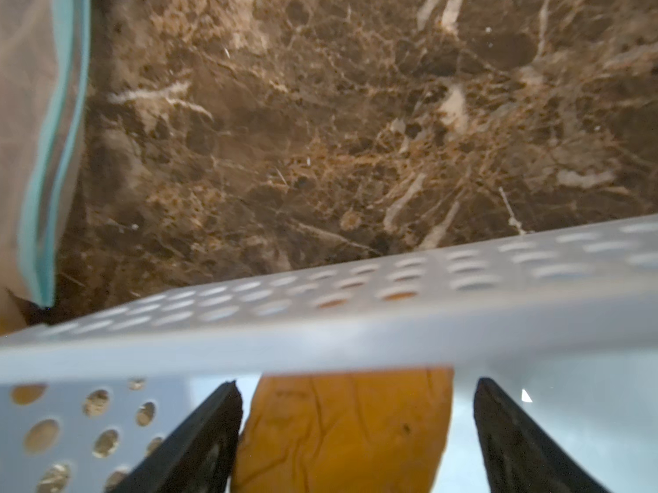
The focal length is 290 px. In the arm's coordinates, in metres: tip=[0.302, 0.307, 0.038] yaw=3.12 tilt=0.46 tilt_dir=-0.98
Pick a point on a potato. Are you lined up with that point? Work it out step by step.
Potato: pixel (343, 431)
Going straight down, the gripper lands at: (358, 396)
Offset right in the image ≈ 0.004 m
Offset up in the image ≈ 0.010 m (as if seen from straight overhead; perspective puts the point's pixel below the landing spot)
Image right, in the arm's axes = (cos(yaw), sin(yaw)) = (cos(3.12), sin(3.12)) = (-1.000, 0.022)
Image up, in the arm's axes = (-sin(yaw), cos(yaw)) = (-0.022, -1.000)
Move = offset right * image right + offset up * image up = 0.004 * (-1.000, 0.022) + 0.010 * (-0.022, -1.000) = (-0.004, -0.010) m
Goal = tip + move = (0.302, 0.307) + (-0.004, -0.010) = (0.298, 0.297) m
Length of the move = sqrt((-0.004)^2 + (-0.010)^2) = 0.011 m
Lined up (within 0.02 m)? 0.011 < 0.02, so yes
